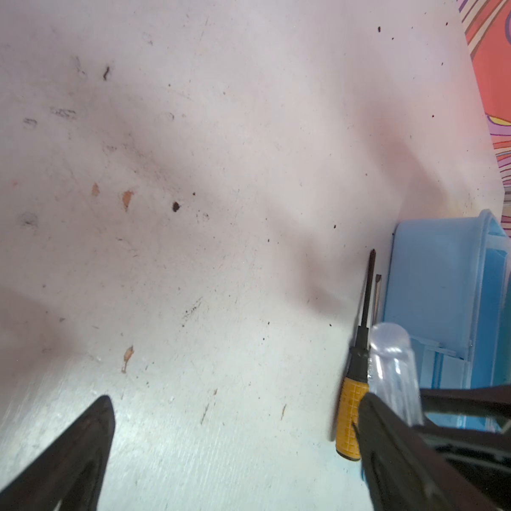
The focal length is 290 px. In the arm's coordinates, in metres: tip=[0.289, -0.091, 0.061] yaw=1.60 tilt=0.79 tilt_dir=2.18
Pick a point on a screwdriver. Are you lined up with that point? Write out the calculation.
Screwdriver: at (354, 384)
Spot straight below the gripper: (158, 361)
Error right in the picture ~ 0.164 m
Error up in the picture ~ -0.061 m
Picture right, in the arm's axes = (cos(yaw), sin(yaw)) = (cos(1.60), sin(1.60)) = (-0.029, 1.000)
Picture up, in the arm's axes = (-sin(yaw), cos(yaw)) = (-1.000, -0.029)
Move = error right * picture right + error up * picture up = 0.164 * (-0.029, 1.000) + (-0.061) * (-1.000, -0.029) = (0.056, 0.166) m
Goal = tip + move = (0.289, -0.091) + (0.056, 0.166) = (0.345, 0.075) m
Distance to move = sqrt(0.056**2 + 0.166**2) = 0.175 m
Lined up (within 0.02 m)? 0.175 >= 0.02, so no
